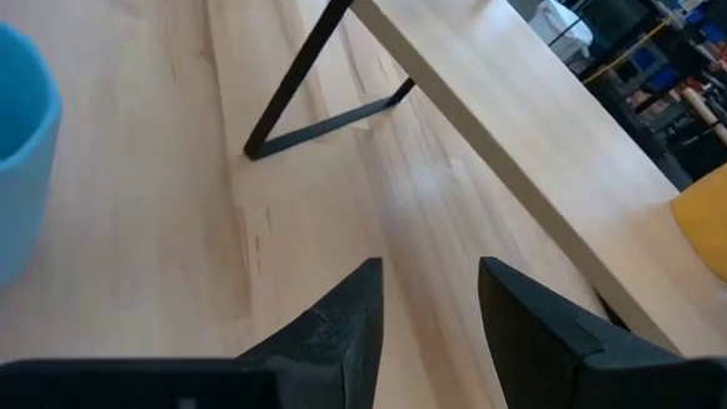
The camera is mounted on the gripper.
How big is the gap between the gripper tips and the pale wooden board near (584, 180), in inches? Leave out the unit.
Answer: 6.1
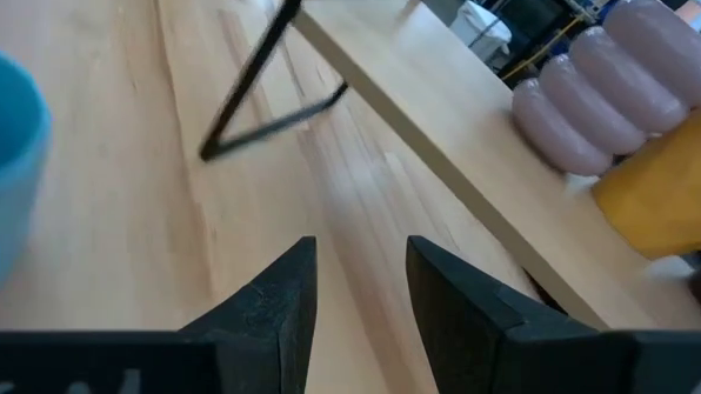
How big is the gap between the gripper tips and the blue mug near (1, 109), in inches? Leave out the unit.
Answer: 6.7
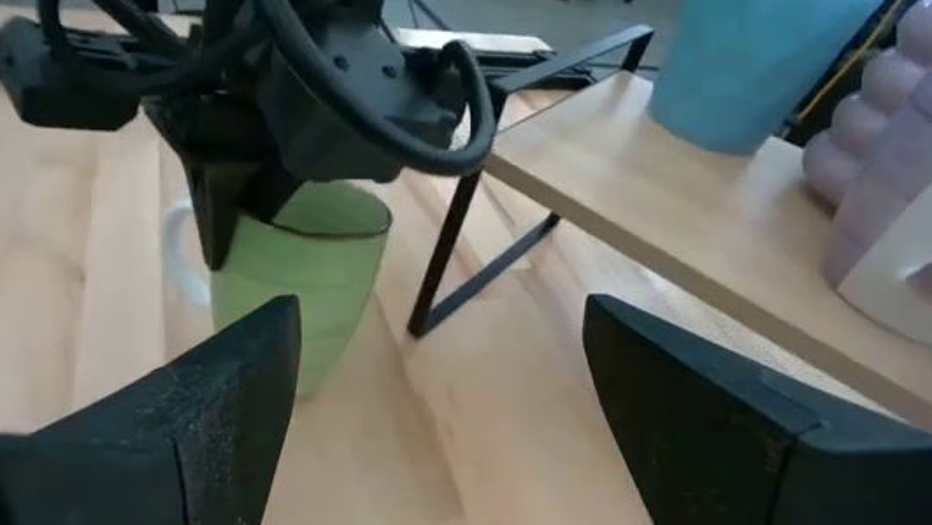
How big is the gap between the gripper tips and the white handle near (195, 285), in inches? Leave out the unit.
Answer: 11.9
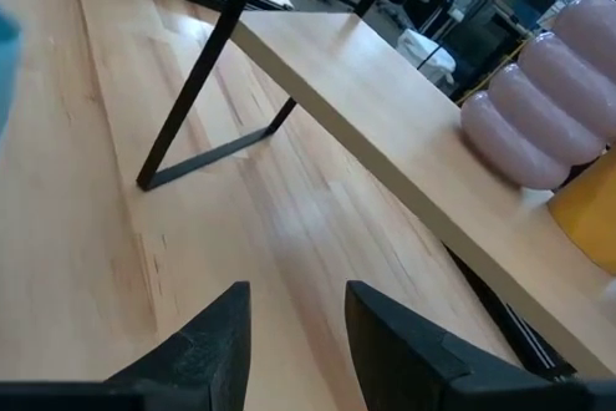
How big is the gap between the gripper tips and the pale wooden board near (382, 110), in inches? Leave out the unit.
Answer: 6.9
